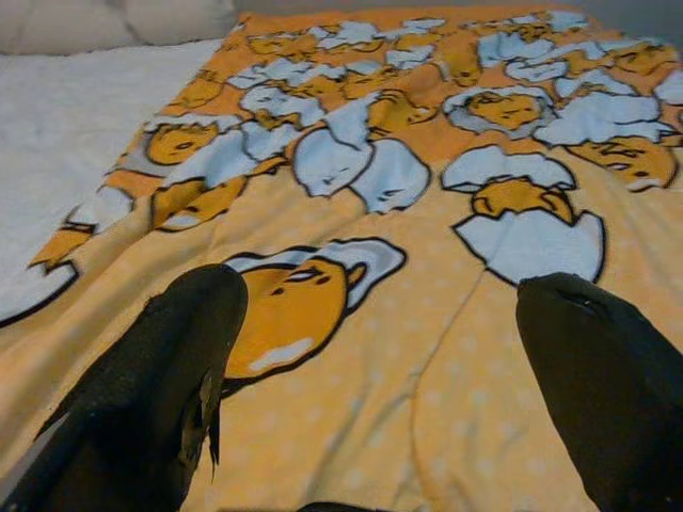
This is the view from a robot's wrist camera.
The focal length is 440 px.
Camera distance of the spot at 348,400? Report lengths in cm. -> 28.3 cm
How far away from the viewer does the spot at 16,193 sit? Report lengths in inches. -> 21.6 in
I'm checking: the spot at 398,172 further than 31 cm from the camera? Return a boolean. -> true
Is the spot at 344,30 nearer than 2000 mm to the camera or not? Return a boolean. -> true
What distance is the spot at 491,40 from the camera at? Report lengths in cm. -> 83.5 cm
